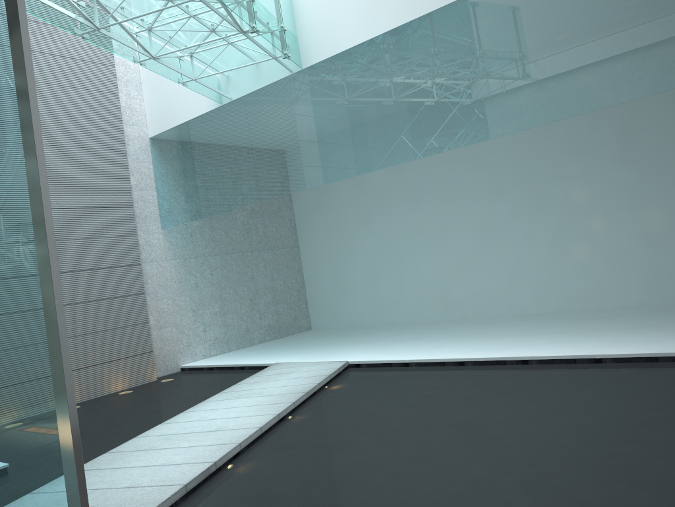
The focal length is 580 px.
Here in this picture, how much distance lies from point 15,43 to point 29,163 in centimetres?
43

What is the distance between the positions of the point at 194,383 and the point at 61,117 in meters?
2.93

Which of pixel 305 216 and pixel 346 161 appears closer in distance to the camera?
pixel 346 161

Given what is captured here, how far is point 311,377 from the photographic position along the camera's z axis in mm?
4630

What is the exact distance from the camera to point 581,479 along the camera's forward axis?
2101 millimetres

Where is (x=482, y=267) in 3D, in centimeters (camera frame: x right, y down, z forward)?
(168, 39, 678)

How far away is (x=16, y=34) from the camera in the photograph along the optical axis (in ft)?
6.78

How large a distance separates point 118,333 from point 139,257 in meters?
0.83

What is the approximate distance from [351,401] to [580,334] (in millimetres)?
2047

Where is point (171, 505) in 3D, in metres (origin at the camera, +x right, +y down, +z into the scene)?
(-0.69, 1.13, 2.43)

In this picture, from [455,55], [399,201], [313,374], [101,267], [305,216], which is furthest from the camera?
[305,216]

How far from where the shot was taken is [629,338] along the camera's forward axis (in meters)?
4.21

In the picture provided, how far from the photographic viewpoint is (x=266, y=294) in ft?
25.8

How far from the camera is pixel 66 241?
566 cm

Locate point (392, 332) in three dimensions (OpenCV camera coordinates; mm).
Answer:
(629, 1132, 6677)

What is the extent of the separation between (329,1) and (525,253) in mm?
3389

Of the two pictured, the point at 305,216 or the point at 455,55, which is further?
the point at 305,216

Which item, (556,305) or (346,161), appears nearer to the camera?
(346,161)

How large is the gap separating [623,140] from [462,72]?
7.89 feet

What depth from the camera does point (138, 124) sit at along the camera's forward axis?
6.71 metres

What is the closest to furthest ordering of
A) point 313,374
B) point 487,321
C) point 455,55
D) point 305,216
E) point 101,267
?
1. point 455,55
2. point 313,374
3. point 101,267
4. point 487,321
5. point 305,216

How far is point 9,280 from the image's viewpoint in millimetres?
2219

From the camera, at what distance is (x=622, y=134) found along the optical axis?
579 cm
